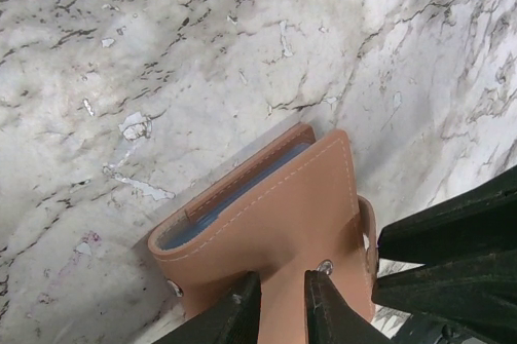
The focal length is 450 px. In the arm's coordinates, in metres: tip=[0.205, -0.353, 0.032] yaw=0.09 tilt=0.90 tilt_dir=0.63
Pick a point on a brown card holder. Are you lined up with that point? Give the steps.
Brown card holder: at (297, 223)
Where the gripper would land if lowered vertically: (269, 273)
Gap right in the image ≈ 0.013 m
Gap up in the image ≈ 0.015 m
Image right, in the arm's axes = (cos(yaw), sin(yaw)) = (cos(0.09), sin(0.09)) = (0.996, 0.090)
Image up, in the arm's axes = (-sin(yaw), cos(yaw)) = (-0.090, 0.996)
Move = gap right · image right + gap up · image up = 0.013 · (0.996, 0.090) + 0.015 · (-0.090, 0.996) = (0.012, 0.016) m
Goal = tip + move = (0.205, -0.353) + (0.012, 0.016) = (0.217, -0.337) m
Length of the move = √(0.012² + 0.016²) = 0.02000 m
Lined up (within 0.02 m)? 0.02000 ≥ 0.02, so no
